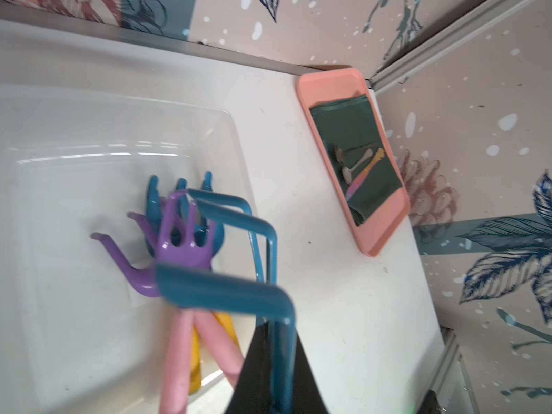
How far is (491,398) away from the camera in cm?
66.9

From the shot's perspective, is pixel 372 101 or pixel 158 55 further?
pixel 372 101

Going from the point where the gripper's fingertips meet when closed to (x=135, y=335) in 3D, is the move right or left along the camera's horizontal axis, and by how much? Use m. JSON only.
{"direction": "left", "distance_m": 0.141}

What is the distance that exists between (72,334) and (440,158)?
31.23 inches

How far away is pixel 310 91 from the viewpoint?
471 mm

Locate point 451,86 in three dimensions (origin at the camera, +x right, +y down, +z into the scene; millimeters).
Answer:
(444, -286, 579)

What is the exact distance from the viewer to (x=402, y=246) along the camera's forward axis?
599mm

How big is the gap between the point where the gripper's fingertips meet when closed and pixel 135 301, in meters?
0.208

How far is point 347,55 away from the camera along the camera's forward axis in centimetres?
55.5

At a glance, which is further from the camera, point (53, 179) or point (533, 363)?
point (533, 363)

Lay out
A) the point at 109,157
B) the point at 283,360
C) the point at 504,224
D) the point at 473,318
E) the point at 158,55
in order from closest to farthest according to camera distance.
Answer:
the point at 283,360 < the point at 109,157 < the point at 158,55 < the point at 504,224 < the point at 473,318

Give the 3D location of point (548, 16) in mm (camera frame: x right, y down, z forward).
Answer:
(532, -348, 444)

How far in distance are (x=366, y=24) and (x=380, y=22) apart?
3.8 centimetres

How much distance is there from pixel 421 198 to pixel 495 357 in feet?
1.463

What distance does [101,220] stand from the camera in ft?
0.770

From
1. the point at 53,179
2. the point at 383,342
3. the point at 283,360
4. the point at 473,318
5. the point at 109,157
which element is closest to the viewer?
the point at 283,360

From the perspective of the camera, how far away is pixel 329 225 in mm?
444

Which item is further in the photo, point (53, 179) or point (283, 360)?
point (53, 179)

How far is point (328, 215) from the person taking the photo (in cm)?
44.8

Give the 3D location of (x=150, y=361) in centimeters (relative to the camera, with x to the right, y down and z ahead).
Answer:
(-12.7, 14.7, 24.0)

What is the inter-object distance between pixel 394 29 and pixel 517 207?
48.4 cm

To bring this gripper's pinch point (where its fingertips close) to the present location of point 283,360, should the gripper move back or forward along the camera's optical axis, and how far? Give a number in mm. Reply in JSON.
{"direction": "back", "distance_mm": 29}

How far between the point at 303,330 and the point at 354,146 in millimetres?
374

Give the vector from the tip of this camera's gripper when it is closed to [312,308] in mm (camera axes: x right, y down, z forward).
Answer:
(60, 107, 288)

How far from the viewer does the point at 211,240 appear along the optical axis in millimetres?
265

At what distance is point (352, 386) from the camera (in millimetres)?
408

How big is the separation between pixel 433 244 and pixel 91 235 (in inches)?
31.57
